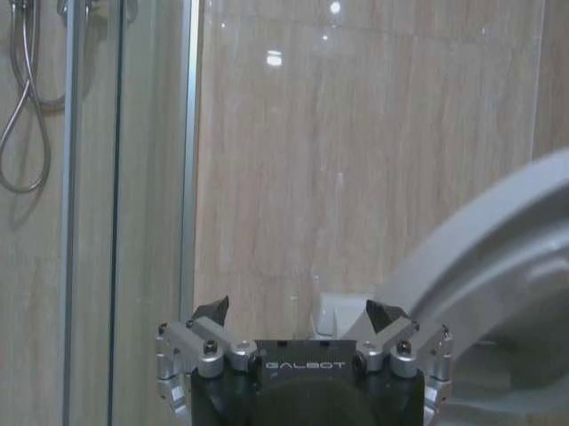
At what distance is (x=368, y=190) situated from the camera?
0.909m

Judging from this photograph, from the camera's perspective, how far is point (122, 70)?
0.488 meters

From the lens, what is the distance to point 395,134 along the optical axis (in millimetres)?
918

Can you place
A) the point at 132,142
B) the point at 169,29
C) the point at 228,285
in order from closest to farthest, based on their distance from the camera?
1. the point at 132,142
2. the point at 169,29
3. the point at 228,285

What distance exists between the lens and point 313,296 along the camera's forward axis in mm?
893

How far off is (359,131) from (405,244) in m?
0.304

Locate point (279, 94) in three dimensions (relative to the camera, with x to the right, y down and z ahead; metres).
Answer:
(-0.018, -0.284, 0.902)

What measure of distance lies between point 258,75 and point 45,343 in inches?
35.23

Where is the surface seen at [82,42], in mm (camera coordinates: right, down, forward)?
(-304, -196, 434)

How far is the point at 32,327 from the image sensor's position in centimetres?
88.1

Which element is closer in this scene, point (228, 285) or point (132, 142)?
point (132, 142)

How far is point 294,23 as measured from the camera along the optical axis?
907 mm

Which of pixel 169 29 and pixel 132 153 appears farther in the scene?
pixel 169 29

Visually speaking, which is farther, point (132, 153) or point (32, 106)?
point (32, 106)

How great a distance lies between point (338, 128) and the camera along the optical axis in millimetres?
910

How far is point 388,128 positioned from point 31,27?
42.86 inches

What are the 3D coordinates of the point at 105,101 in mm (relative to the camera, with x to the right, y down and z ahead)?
(-290, -138, 467)

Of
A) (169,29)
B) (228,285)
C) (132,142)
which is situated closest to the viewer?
(132,142)

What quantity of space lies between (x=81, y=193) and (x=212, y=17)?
632 mm

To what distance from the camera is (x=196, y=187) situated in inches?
34.87

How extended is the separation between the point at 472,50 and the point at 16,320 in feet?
5.121

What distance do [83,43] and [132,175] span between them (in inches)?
8.31

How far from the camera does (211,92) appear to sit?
2.918ft
